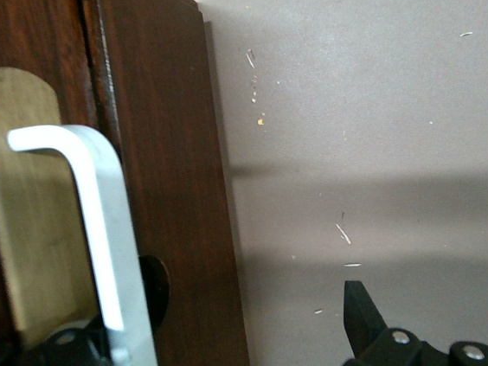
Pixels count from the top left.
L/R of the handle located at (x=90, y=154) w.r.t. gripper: Left
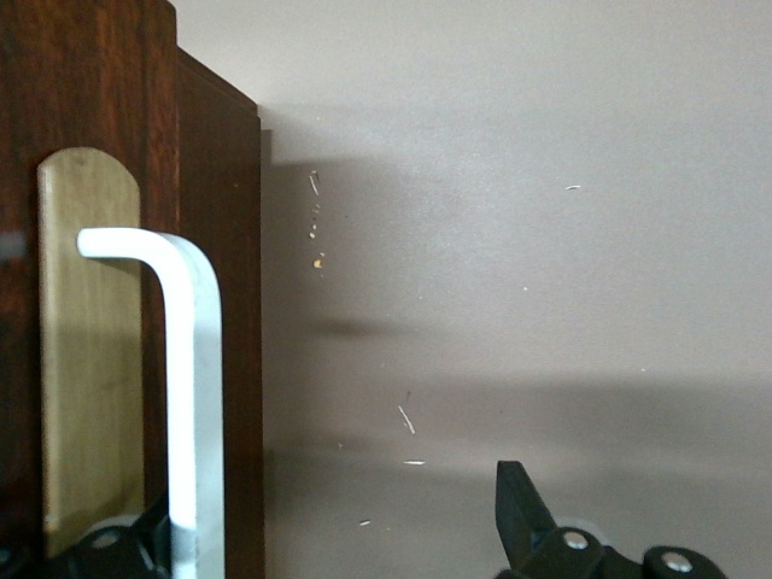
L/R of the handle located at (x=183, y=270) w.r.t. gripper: Left
